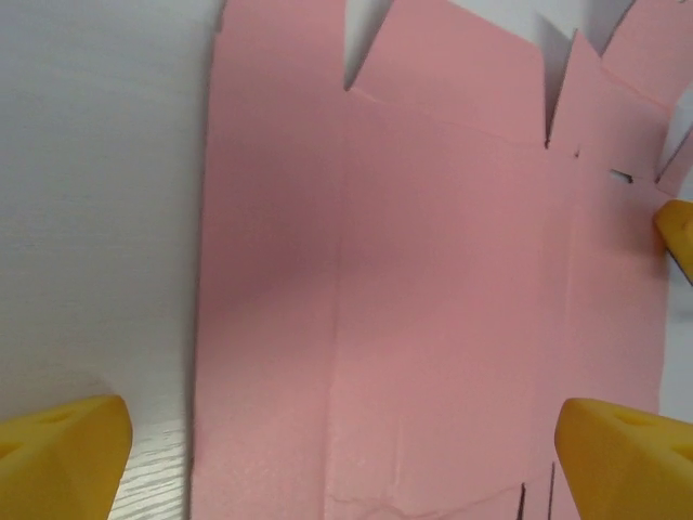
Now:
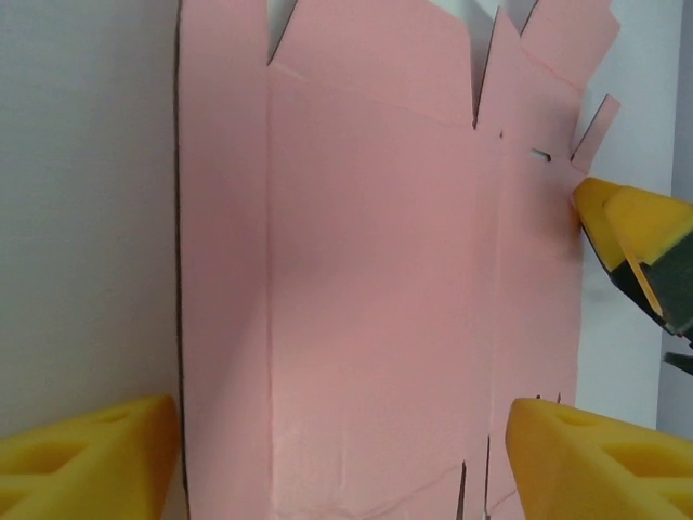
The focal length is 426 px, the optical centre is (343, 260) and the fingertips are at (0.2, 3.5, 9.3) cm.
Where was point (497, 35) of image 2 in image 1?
[574, 57]
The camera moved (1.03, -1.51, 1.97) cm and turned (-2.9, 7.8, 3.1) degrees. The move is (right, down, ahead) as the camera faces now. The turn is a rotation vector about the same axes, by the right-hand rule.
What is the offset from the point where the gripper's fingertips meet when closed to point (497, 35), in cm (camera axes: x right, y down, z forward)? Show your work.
Match in image 1: (574, 57)
Lens distortion: small
Corrected for the turn = (574, 57) rotated by (2.9, -7.8, -3.1) degrees = (497, 33)
Disparity in y = 33 − 35 = -2 px, too small to triangulate
Depth ≈ 18.5 cm
Right of the camera ≈ 6.8 cm
Down from the camera ≈ -9.9 cm
From the fingertips = (right, down, depth) − fingertips = (6.8, -9.9, 18.5) − (0.2, 3.5, 9.3) = (6.6, -13.4, 9.2) cm
Would closing now pinch that exact spot? no
